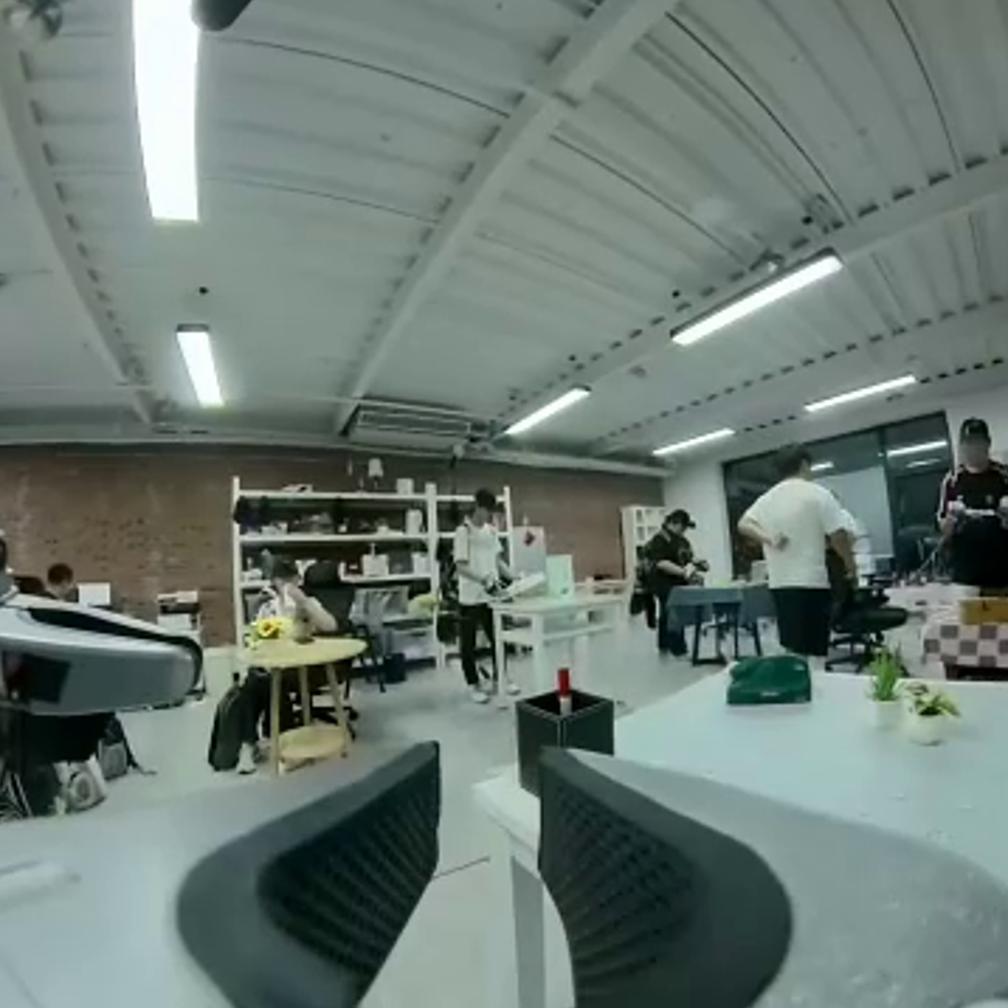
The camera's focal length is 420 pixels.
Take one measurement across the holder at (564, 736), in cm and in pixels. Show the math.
True size ≈ 11.2 cm
Edge pixels: (519, 746), (612, 739)
Size in the image = √((612 − 519)² + (746 − 739)²) = 93 px
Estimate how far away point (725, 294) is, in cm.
244.2
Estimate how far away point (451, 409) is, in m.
4.44
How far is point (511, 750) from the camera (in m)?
2.25
